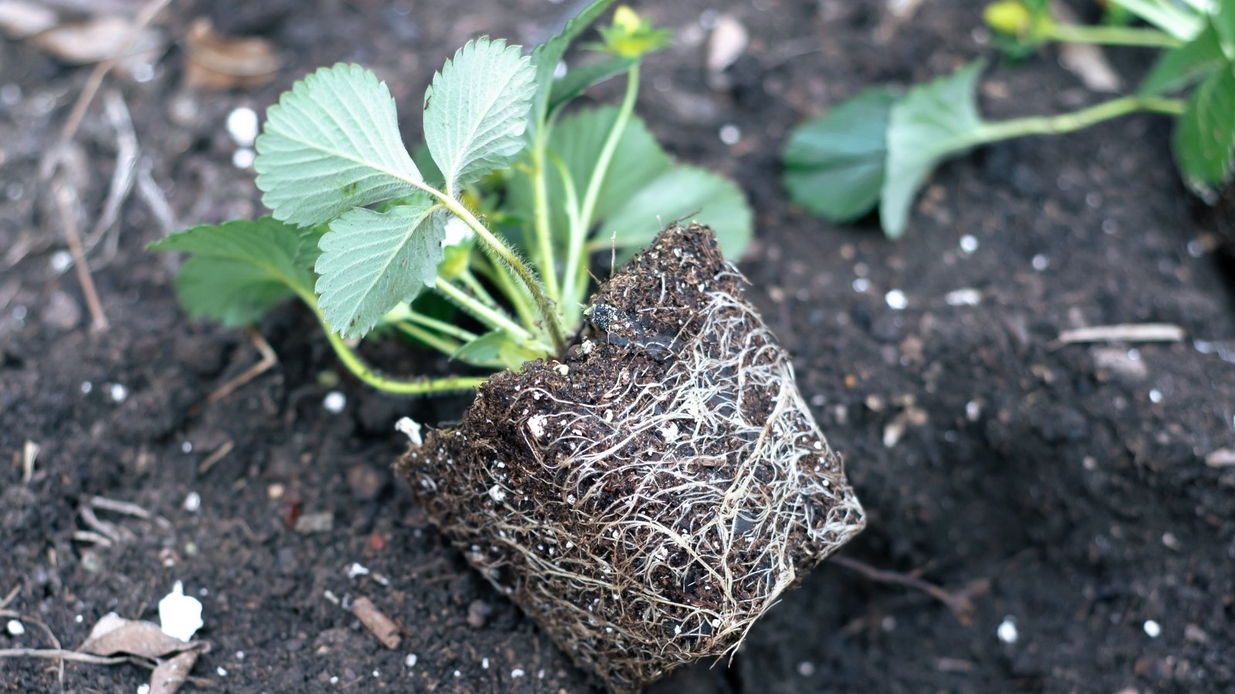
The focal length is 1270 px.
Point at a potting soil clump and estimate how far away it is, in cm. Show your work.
Location: (644, 473)
Edge pixels: (540, 621), (759, 318)
Span in the image = sqrt((759 - 540)^2 + (621 - 318)^2) = 374 px
Physical span: about 7.5 cm
Distance = focal length * physical span / span in the image = 1270 * 7.5 / 374 = 25.5 cm
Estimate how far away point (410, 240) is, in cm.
24.2
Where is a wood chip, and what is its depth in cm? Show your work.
Location: (1124, 334)
Edge pixels: (1056, 340), (1183, 331)
Span in the image = sqrt((1183 - 1056)^2 + (340 - 331)^2) = 127 px
Physical span: about 3.3 cm
Distance = focal length * physical span / span in the image = 1270 * 3.3 / 127 = 33.0 cm
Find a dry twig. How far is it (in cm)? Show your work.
Location: (79, 257)
Edge pixels: (59, 184), (100, 331)
Span in the image = sqrt((100 - 59)^2 + (331 - 184)^2) = 153 px
Physical span: about 4.0 cm
Distance = focal length * physical span / span in the image = 1270 * 4.0 / 153 = 33.2 cm
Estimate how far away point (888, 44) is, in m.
0.377
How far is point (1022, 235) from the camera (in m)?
0.345
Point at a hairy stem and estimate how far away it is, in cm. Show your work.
Location: (594, 195)
Edge pixels: (567, 309), (636, 65)
Span in the image = sqrt((636 - 567)^2 + (309 - 65)^2) = 254 px
Physical span: about 5.8 cm
Distance = focal length * physical span / span in the image = 1270 * 5.8 / 254 = 29.0 cm
